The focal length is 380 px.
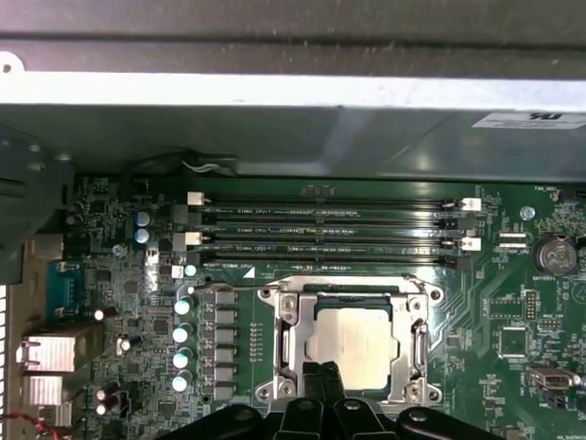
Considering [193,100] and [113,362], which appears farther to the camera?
[113,362]

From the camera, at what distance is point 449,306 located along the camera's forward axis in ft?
0.681

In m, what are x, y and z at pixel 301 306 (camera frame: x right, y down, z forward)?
(0.005, 0.046, 0.198)

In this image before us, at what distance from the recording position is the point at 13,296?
172 mm

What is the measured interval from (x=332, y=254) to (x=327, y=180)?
40 millimetres

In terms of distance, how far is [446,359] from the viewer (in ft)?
0.678

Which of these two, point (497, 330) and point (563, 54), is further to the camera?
point (497, 330)

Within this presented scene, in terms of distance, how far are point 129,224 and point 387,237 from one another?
144 millimetres

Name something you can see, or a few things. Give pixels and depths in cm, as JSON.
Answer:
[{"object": "green motherboard", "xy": [473, 373], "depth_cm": 20.7}, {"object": "round coin battery", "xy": [555, 252], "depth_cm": 20.4}, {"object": "cpu cover", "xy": [291, 339], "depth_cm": 19.9}]

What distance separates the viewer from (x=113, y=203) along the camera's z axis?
20.8cm

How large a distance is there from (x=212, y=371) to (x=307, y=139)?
0.139m

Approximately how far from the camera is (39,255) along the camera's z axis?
182 mm

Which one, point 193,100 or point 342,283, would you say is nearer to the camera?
point 193,100

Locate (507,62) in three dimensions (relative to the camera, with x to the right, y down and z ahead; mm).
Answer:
(35, -25, 61)

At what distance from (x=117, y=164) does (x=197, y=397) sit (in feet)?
0.432

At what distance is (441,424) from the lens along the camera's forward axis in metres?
0.099

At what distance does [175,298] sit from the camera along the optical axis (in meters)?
0.206

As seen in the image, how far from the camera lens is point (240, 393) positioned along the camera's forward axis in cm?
20.5
